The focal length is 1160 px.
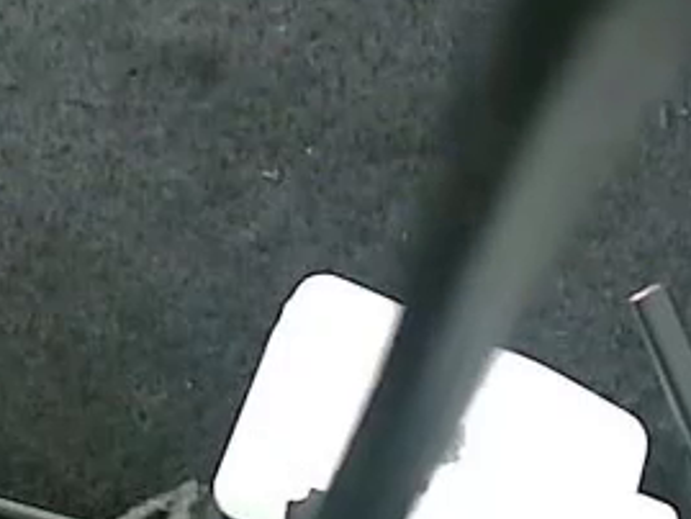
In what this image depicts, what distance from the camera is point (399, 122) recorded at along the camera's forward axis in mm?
179

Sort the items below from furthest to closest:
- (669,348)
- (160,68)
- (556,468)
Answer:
(160,68)
(669,348)
(556,468)

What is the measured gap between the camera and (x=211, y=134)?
0.18 m

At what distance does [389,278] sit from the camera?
170 mm

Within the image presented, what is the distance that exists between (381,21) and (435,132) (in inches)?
0.81

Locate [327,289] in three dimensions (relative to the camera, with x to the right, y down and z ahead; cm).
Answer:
(-0.2, 0.4, 14.6)

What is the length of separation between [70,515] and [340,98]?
2.90 inches

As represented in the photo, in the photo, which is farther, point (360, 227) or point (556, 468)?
point (360, 227)

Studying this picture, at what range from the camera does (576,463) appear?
0.14 meters

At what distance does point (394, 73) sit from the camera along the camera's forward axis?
0.597 ft

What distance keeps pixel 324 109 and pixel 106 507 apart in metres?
0.07

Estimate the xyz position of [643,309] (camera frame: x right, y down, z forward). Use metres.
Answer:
(0.042, 0.007, 0.165)

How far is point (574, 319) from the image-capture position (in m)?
0.17

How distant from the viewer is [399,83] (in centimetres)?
18.1

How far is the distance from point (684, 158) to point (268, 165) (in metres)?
0.06

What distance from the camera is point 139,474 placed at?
0.16m

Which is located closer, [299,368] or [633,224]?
[299,368]
